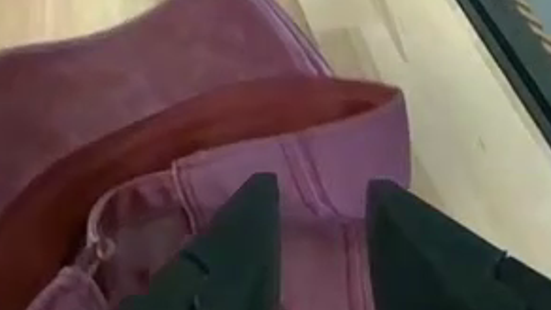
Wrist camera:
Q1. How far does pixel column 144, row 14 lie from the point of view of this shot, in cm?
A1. 33.7 cm from the camera.

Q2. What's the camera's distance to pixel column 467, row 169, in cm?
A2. Around 31.3 cm.

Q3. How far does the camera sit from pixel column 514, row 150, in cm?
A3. It's about 31.9 cm away.

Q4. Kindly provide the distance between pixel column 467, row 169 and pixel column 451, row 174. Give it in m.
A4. roughly 0.009 m

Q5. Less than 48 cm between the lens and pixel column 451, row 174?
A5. yep

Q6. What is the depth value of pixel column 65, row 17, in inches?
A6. Looks like 13.8 in.

